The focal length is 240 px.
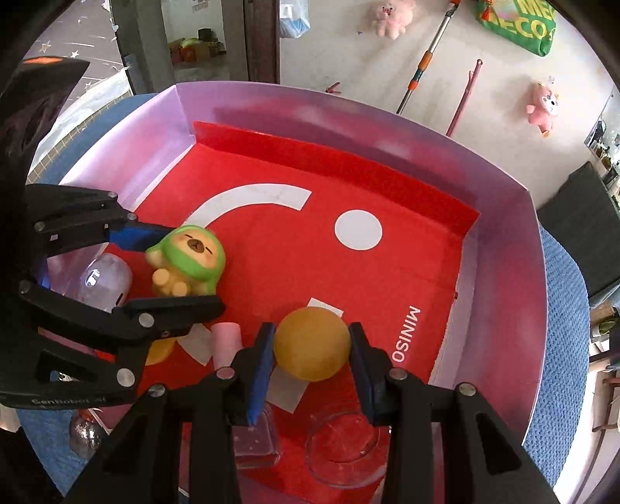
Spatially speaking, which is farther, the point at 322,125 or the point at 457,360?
the point at 322,125

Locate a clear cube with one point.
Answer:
[256,438]

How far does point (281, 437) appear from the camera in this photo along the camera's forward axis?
9.7 centimetres

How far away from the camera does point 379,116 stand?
118 millimetres

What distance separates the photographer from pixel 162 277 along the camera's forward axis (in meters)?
0.102

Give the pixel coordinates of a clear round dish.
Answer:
[343, 450]

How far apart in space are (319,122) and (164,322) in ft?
0.487

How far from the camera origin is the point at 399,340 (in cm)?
12.1

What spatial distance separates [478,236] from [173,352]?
0.214 m

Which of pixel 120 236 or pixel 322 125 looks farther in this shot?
pixel 322 125

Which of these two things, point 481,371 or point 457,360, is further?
point 457,360

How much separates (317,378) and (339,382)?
0.021 m

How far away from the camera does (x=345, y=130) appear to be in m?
0.134

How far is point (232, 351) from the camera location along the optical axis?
10.6 centimetres

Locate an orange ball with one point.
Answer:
(312,343)

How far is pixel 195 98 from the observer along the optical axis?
0.151m

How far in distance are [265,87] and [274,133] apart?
0.127ft

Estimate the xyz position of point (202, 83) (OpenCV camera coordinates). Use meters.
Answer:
(-0.090, -0.153, 0.137)

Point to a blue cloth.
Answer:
[558,349]

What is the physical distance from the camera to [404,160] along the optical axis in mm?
134

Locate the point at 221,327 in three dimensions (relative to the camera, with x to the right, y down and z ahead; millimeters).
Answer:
(-44, 29, 109)
